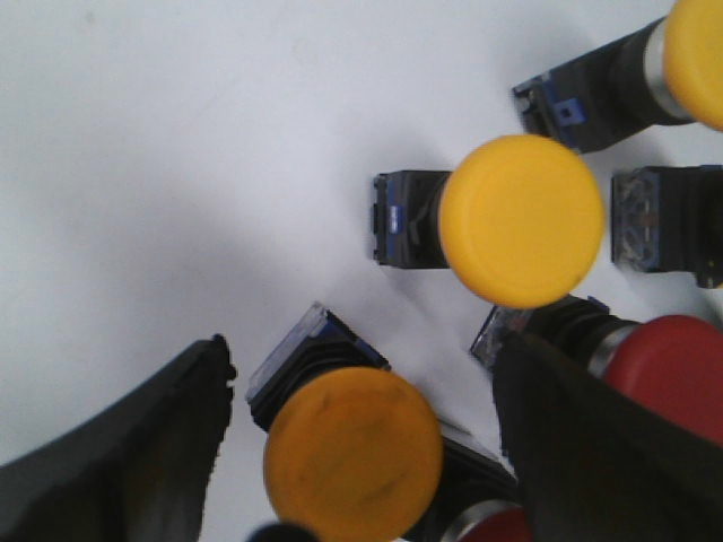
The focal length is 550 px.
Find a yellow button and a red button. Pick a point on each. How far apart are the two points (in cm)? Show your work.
Yellow button: at (353, 457), depth ≈ 11.4 cm
Red button: at (667, 366), depth ≈ 12.9 cm
Offset in the image plane ≈ 7.4 cm
Depth offset = 12.9 − 11.4 = 1.5 cm
Total distance = √(offset in the image plane² + depth offset²) = √(7.4² + 1.5²) = 7.6 cm
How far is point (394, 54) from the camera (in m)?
0.19
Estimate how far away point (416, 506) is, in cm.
11.8
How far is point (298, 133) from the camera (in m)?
0.18
